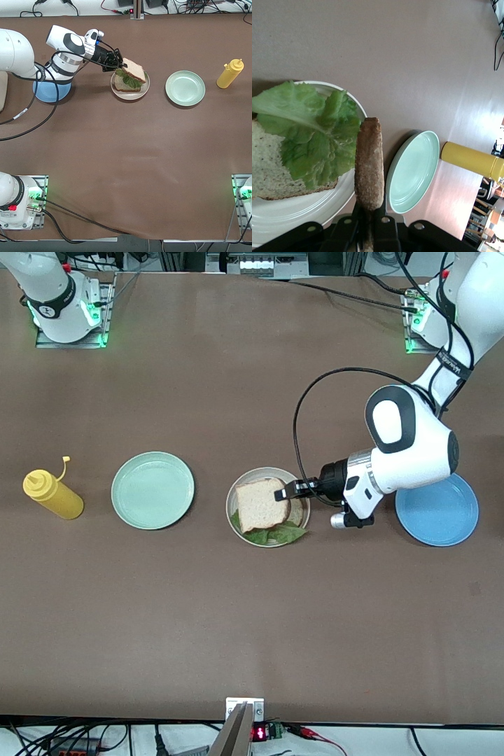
How much distance separates the camera from the lettuce leaf seen at (309, 134), in cm? ~20.5 cm
How far does the surface at (415, 198) lie from the point of view of this shot, in cm? ~53.0 cm
If I'm looking through this camera, how far away is the surface at (385, 216), in cm? ~12.2 cm
